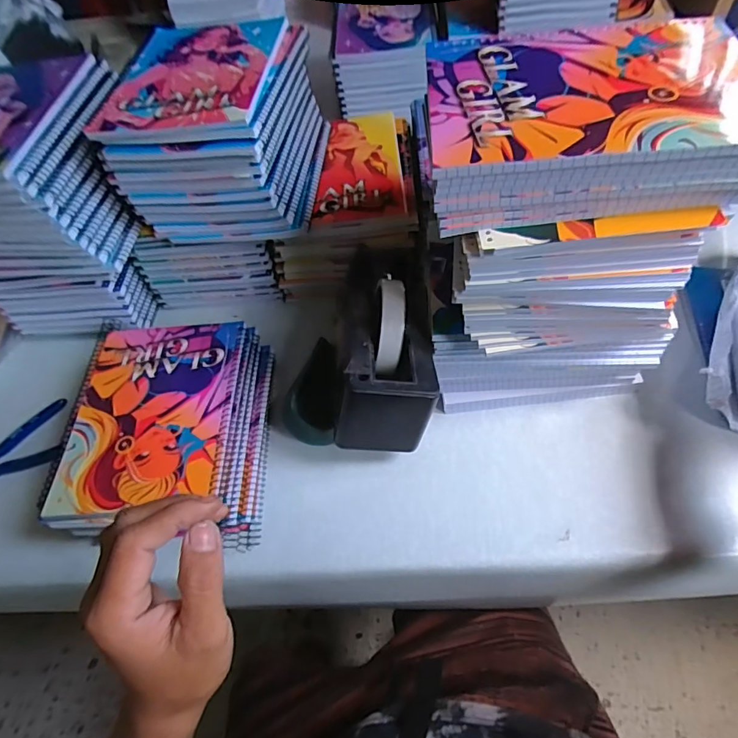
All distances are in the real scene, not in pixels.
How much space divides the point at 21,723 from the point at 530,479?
4.446 feet

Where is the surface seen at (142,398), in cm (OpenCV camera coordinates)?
(-21.4, 2.9, 45.2)

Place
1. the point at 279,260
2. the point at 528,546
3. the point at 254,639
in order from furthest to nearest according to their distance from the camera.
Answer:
the point at 254,639 → the point at 279,260 → the point at 528,546

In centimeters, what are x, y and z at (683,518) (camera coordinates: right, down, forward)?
(27.3, 13.0, 39.0)

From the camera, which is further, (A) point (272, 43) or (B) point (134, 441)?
(A) point (272, 43)

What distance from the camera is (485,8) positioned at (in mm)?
706

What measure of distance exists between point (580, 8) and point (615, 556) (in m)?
0.700

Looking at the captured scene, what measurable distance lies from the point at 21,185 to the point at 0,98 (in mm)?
140

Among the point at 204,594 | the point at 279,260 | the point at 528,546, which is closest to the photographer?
the point at 204,594

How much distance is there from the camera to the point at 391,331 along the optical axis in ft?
1.277

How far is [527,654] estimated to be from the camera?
1.414 feet

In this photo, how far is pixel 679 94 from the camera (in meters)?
0.275

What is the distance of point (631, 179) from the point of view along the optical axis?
0.870ft

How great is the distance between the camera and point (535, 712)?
38.2cm

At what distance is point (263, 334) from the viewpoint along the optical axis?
61.6cm

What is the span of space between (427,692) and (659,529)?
25.1cm

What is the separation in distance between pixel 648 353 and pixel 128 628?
414 mm

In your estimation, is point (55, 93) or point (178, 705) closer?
point (178, 705)

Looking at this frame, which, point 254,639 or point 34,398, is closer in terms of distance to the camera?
point 34,398

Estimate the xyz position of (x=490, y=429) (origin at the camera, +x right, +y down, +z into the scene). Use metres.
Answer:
(0.123, 0.062, 0.463)

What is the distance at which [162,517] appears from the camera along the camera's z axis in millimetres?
227

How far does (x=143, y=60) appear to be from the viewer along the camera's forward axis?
1.635 feet

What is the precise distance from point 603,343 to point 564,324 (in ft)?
0.208
